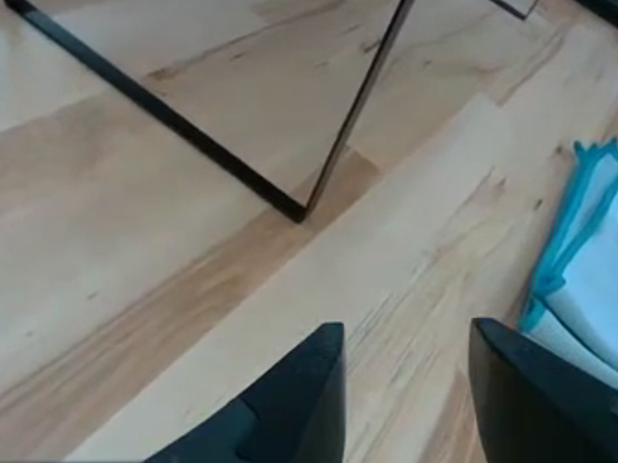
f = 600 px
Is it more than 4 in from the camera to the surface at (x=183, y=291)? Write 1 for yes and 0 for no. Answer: 1
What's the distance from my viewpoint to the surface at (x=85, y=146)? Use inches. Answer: 11.1
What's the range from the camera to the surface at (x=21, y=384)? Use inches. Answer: 8.0
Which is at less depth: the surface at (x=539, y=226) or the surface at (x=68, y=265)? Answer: surface at (x=68, y=265)
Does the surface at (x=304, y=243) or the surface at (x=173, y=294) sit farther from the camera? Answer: surface at (x=304, y=243)
